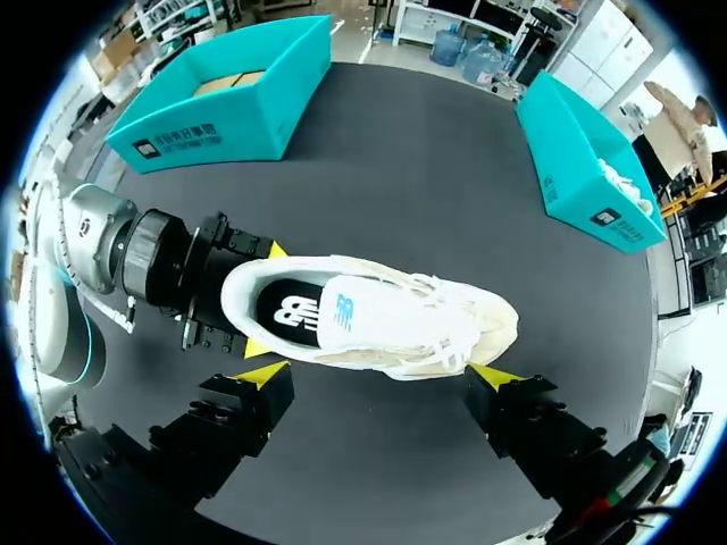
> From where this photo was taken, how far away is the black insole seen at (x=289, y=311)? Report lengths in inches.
Depth: 8 in.
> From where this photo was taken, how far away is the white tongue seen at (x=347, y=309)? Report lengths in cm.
About 17 cm.
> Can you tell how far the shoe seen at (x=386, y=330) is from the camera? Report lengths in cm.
The depth is 17 cm.
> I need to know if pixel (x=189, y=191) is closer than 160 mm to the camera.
No
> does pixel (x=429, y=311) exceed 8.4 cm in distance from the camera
Yes
